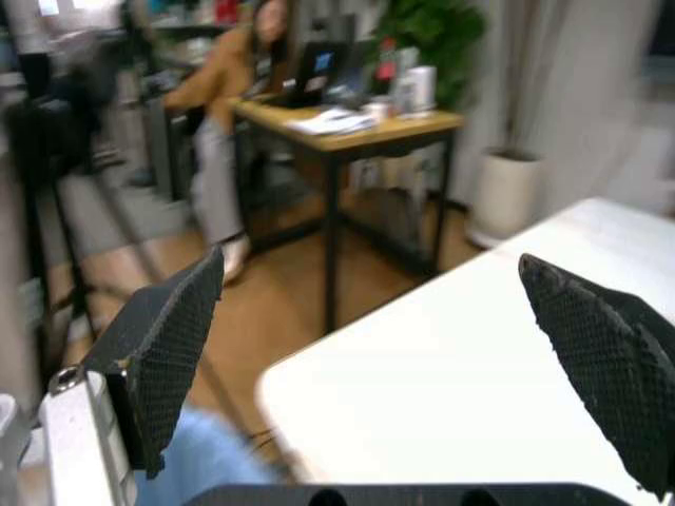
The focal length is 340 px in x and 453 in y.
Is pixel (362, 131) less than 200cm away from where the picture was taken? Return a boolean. True
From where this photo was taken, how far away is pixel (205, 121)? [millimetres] That's 1751mm.
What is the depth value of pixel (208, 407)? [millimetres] Roughly 1295mm from the viewpoint.
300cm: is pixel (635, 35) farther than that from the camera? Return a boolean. False
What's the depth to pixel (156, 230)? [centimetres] It's 228.8cm away.
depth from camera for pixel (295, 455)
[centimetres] Looks like 27.2cm.
